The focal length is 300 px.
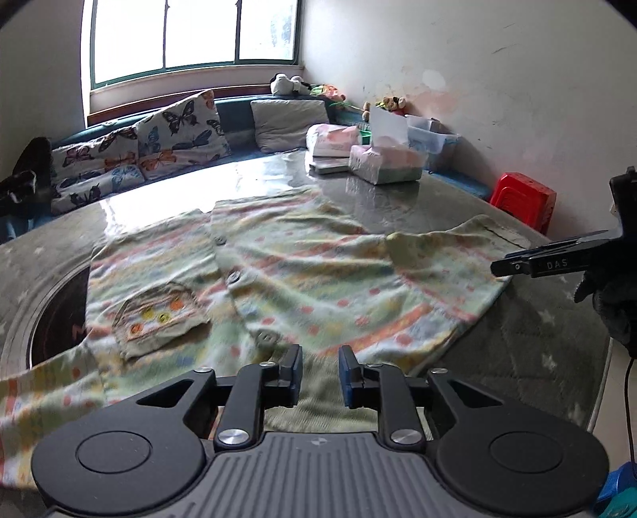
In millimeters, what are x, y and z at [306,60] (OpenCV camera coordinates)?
(-151, -2259, 2455)

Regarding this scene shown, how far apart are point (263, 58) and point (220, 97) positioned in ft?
2.85

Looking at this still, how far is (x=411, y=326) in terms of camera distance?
23.4 cm

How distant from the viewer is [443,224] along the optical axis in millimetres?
406

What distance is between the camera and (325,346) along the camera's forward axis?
0.22 meters

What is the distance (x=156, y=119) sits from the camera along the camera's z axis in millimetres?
1415

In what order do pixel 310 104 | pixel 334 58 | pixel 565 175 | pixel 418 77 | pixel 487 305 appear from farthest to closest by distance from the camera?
pixel 334 58, pixel 310 104, pixel 418 77, pixel 565 175, pixel 487 305

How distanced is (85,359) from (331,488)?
0.24 m

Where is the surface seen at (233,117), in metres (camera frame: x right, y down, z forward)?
(-0.615, -1.135, 1.790)

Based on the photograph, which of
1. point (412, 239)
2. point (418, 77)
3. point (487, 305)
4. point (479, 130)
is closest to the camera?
point (487, 305)

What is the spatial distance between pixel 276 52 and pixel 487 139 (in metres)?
2.29

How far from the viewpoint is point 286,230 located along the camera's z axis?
351mm

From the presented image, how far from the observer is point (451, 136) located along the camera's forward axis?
1548mm

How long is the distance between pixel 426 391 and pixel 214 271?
0.25 metres

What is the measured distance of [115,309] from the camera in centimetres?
23.2

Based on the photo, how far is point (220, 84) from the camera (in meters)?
2.17

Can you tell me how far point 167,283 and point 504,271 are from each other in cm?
35.4

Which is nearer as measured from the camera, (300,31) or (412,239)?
(412,239)

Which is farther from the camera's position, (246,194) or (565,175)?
(565,175)

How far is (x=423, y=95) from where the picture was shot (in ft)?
5.61

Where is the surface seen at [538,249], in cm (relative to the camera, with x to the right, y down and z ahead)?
(22.7, -3.2, 24.9)

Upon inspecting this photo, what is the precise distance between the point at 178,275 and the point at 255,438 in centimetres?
25.4

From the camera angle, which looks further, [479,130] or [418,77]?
[418,77]
